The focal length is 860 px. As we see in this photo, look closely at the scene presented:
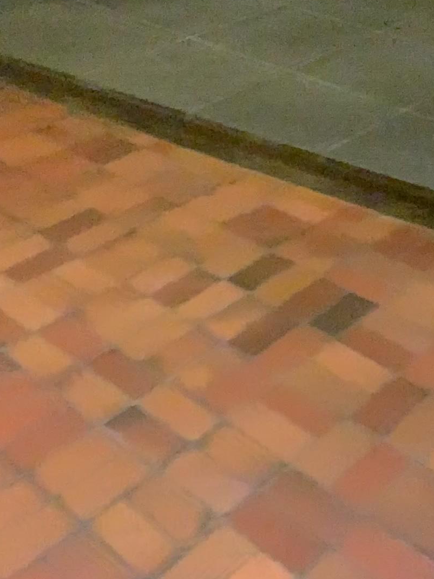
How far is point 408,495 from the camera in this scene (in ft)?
5.81

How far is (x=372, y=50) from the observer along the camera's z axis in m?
3.49

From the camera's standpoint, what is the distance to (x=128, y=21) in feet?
12.6

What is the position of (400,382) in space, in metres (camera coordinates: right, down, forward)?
(0.44, 0.23, 2.06)

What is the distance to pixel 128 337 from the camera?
2246mm

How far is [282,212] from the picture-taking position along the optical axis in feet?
9.01

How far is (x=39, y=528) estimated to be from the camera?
5.72ft

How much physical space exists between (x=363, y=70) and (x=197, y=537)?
2170mm

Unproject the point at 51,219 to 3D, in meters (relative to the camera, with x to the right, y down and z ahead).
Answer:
(-0.52, -0.22, 2.76)

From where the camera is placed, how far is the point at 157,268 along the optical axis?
2.51 m

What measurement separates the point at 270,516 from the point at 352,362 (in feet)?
1.72

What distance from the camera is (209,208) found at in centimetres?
279

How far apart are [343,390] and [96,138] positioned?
160cm

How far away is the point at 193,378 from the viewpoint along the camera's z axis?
2.11 meters

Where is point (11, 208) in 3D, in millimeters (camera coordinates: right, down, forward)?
(-665, -263, 2830)
